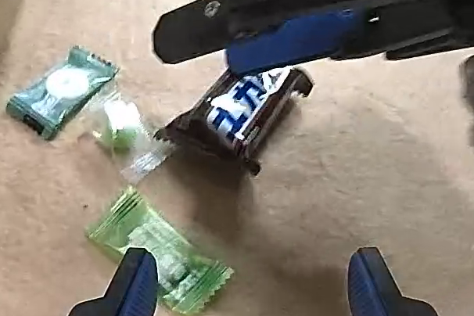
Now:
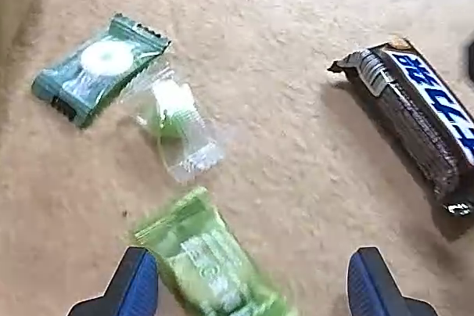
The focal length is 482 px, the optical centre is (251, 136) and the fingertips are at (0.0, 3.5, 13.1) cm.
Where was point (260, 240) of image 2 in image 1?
[198, 226]
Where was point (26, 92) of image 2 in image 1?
[1, 112]
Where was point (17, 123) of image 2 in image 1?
out of view
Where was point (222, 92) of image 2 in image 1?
[162, 110]
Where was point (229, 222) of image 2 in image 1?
[172, 213]
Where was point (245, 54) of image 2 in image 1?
[181, 78]
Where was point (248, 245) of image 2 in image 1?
[187, 231]
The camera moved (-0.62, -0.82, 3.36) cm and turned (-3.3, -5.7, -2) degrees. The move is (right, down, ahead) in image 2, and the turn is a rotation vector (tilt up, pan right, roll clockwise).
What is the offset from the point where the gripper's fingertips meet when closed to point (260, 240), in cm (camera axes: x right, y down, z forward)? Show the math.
Match in image 1: (198, 226)
Lens distortion: small
Without the rotation = (198, 226) rotated by (3.3, 5.7, 2) degrees = (244, 196)
Parallax in y = 196 - 240 = -44 px
Pixels from centre = 196 - 136 = 60 px
Depth = (focal length · move down - pixels from centre · move ahead) / parallax = (482 · (-0.82) - 60 · 3.36) / (-44) = (-395.24 - 201.6) / (-44) = -596.84 / (-44) = 13.6 cm
Right of the camera = (x - centre x) · depth / focal length = (260 - 251) · 13.6 / 482 = 0.3 cm
Down from the camera = (y - centre y) · depth / focal length = (240 - 136) · 13.6 / 482 = 2.9 cm
Offset = (right, down, depth) - fingertips = (0.3, 2.9, 13.6) - (0.0, 3.5, 13.1) = (0.3, -0.6, 0.5) cm
Between the fingers? maybe
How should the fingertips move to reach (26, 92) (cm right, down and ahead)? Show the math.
Match in image 1: (1, 112)
Lens distortion: too large to triangulate
Depth ≈ 14.7 cm
Right of the camera ≈ -7.5 cm
Down from the camera ≈ -1.4 cm
Offset = (right, down, depth) - fingertips = (-7.5, -1.4, 14.7) - (0.0, 3.5, 13.1) = (-7.5, -4.9, 1.6) cm
Between the fingers? no
